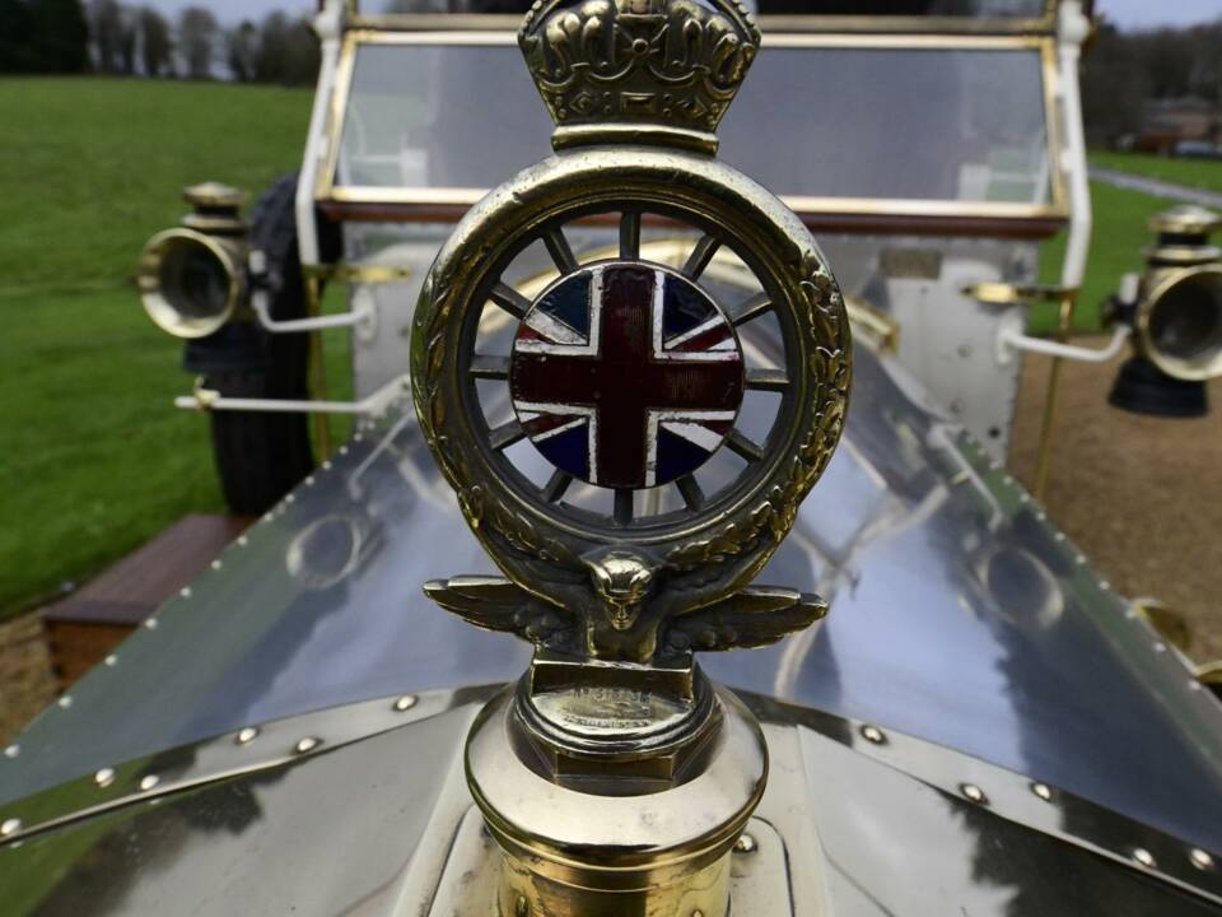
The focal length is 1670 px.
measured depth of the brass carriage lamp at x=197, y=264: 8 feet
the brass carriage lamp at x=197, y=264 / the windscreen at x=758, y=135 distance: 3 feet
the brass windscreen frame at x=773, y=41 end-to-end length: 4 feet
